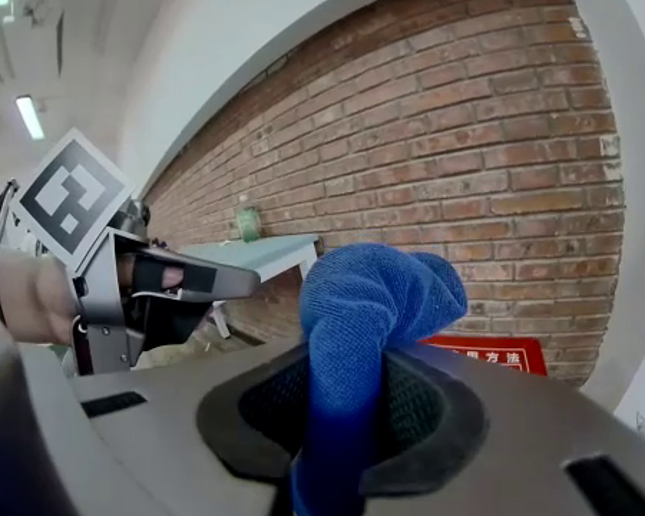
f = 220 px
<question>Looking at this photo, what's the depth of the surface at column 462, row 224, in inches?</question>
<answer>Maybe 20 inches.</answer>
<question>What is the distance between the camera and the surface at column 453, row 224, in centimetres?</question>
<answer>Looks like 51 centimetres.</answer>
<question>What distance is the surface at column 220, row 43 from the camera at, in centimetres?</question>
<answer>That's 62 centimetres.</answer>
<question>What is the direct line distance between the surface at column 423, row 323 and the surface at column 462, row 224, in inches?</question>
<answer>Straight line: 20 inches.</answer>
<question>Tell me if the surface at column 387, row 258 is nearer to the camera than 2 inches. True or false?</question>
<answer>False.</answer>
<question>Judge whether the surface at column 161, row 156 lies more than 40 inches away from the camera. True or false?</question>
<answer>True.</answer>
